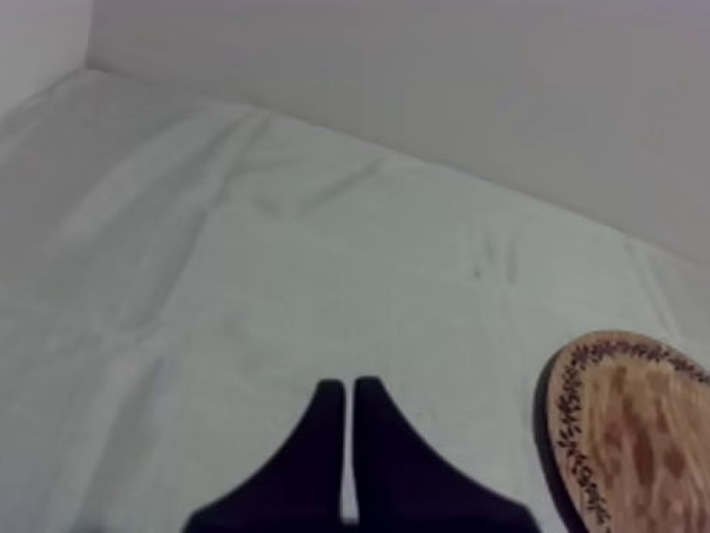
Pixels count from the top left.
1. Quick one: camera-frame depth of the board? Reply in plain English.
I'd estimate 365 mm.
